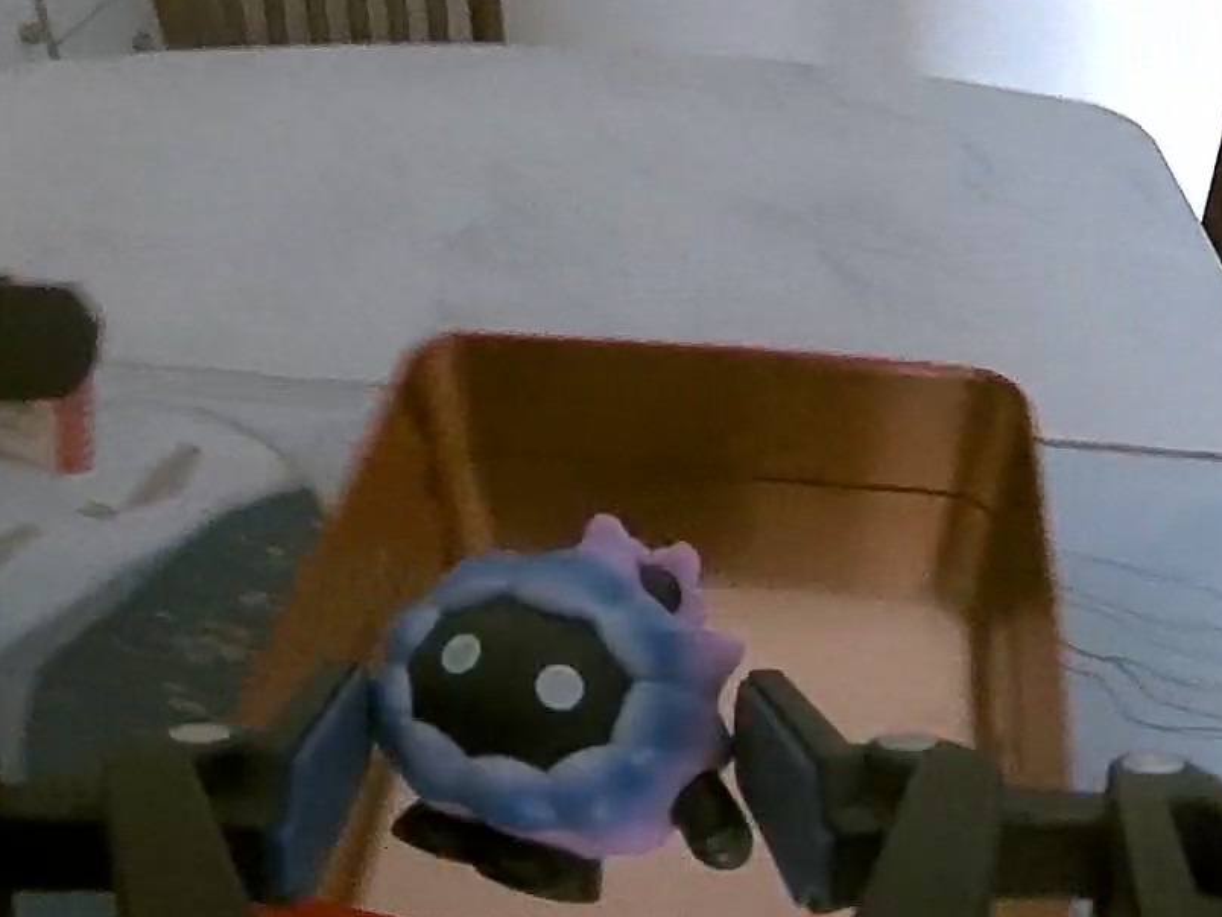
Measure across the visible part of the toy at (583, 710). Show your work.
Real size: about 4.2 cm
Endpoints: (383, 745), (723, 686)
Apparent size = sqrt((723 - 383)^2 + (745 - 686)^2) = 345 px
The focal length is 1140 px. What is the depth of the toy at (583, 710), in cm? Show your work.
Depth = focal length * real size / apparent size = 1140 * 4.2 / 345 = 13.9 cm
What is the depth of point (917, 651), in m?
0.317
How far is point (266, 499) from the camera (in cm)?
38.1
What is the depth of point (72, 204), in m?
0.554
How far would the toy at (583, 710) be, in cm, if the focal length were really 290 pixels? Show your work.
Depth = focal length * real size / apparent size = 290 * 4.2 / 345 = 3.5 cm
